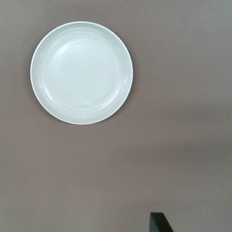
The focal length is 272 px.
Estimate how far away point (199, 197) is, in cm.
61.9
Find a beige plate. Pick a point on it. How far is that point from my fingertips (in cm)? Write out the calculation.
Where the fingertips would meet: at (72, 218), depth ≈ 16.4 cm
Beige plate: at (81, 73), depth ≈ 54.5 cm
Forward = object depth − fingertip depth = 54.5 − 16.4 = 38.1 cm
Right of the fingertips ≈ -0.6 cm
Down from the fingertips ≈ -15.3 cm
Straight-line distance = √(forward² + right² + down²) = √(38.1² + (-0.6)² + (-15.3)²) = 41.1 cm
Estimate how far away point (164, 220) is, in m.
0.14
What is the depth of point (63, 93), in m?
0.56
